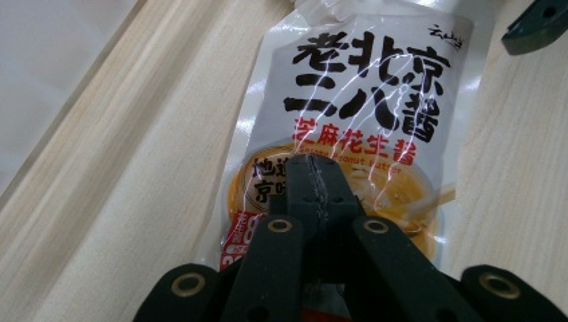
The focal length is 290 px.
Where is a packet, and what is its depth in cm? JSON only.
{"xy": [359, 97], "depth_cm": 8.9}
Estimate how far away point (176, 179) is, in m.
0.11
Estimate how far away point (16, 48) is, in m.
0.08
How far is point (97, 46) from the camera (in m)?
0.11
